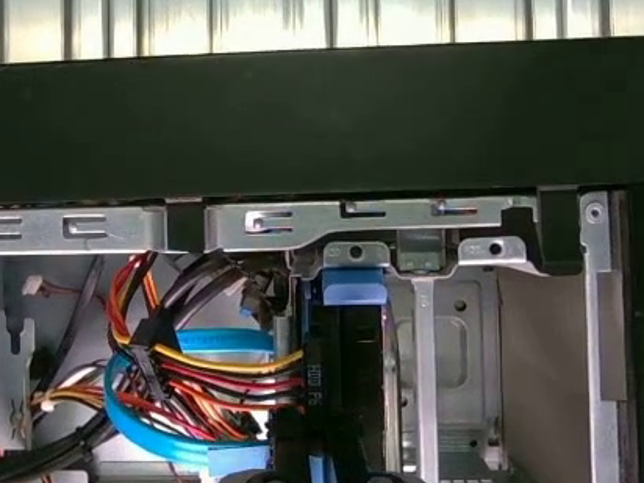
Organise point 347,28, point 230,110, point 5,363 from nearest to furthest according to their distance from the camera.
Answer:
point 230,110, point 5,363, point 347,28

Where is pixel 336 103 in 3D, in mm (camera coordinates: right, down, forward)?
(3, -33, 148)

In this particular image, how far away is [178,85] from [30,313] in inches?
8.64

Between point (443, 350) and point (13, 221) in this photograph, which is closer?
point (13, 221)

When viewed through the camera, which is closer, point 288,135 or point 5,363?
point 288,135

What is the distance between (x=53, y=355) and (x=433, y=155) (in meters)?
0.247

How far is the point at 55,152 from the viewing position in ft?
0.483

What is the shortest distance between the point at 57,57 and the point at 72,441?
0.196 metres

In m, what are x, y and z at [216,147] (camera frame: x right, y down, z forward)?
(-0.026, -0.023, 0.148)

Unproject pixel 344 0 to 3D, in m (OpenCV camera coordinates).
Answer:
(0.012, -0.127, 0.320)

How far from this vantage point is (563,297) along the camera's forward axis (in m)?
0.192

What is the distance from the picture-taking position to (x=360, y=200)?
154 mm

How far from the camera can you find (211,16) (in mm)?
318

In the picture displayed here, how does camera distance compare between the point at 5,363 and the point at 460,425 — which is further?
the point at 460,425

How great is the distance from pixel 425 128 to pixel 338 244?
0.122ft

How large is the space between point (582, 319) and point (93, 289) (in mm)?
233

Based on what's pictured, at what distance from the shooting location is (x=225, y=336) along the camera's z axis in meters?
0.214

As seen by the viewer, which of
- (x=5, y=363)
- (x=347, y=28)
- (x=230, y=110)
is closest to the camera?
(x=230, y=110)

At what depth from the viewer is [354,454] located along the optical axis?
13.3 centimetres

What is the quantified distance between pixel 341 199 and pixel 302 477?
6.6 centimetres

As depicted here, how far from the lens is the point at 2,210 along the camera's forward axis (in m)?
0.151

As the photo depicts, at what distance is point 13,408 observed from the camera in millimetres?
264

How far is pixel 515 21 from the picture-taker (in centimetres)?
32.2
